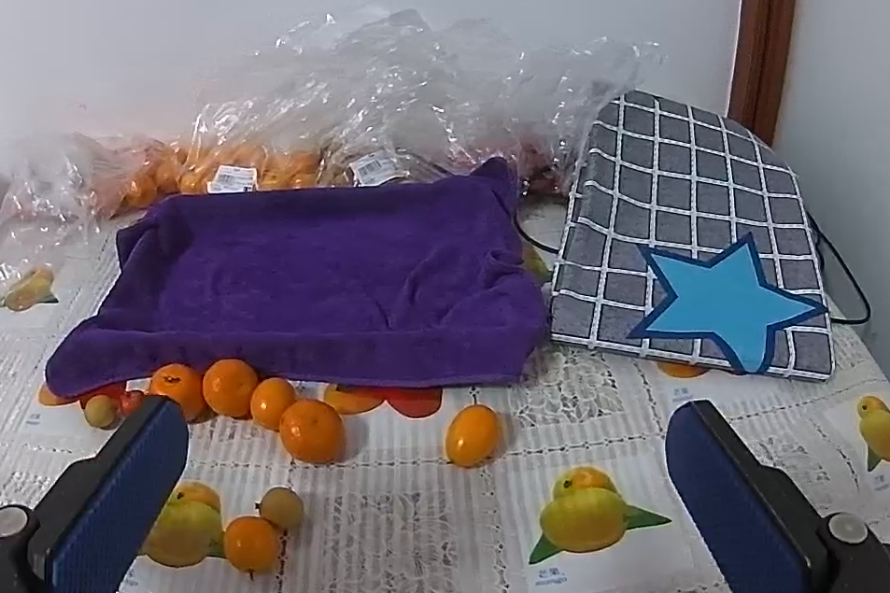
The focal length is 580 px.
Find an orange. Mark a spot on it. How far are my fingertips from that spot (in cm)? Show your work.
Where the fingertips would meet: at (429, 395), depth: about 12.9 cm
Orange: at (312, 435), depth: about 33.4 cm
Forward = object depth - fingertip depth = 33.4 - 12.9 = 20.5 cm
Right of the fingertips: about -7.0 cm
Down from the fingertips: about 8.5 cm
Distance = sqrt(forward^2 + right^2 + down^2) = sqrt(20.5^2 + (-7.0)^2 + 8.5^2) = 23.3 cm
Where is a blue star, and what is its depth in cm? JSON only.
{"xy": [722, 296], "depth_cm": 42.0}
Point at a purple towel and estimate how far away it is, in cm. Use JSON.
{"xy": [395, 283], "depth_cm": 48.8}
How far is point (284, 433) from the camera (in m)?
0.338
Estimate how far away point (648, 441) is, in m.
0.345
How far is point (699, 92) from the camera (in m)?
0.697
